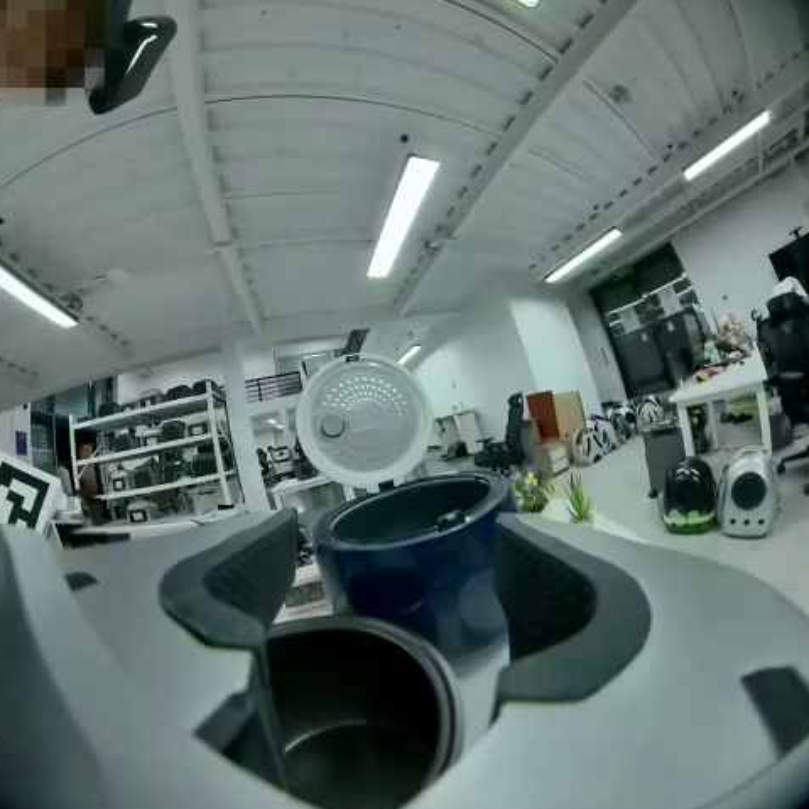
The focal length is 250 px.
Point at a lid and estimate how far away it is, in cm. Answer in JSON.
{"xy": [365, 409], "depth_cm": 50.3}
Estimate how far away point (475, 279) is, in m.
3.464
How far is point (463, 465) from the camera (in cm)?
372.4
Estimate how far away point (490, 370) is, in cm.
377.3
